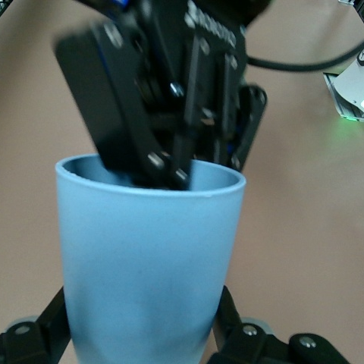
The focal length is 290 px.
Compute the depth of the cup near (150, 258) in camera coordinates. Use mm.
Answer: 104 millimetres
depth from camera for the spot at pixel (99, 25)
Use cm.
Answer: 10.1 centimetres
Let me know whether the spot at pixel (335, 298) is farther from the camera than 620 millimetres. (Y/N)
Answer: N
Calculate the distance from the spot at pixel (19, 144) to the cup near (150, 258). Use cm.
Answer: 53.5 centimetres
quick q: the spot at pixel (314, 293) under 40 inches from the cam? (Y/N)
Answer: Y
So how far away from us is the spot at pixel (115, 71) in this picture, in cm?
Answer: 10.5 centimetres
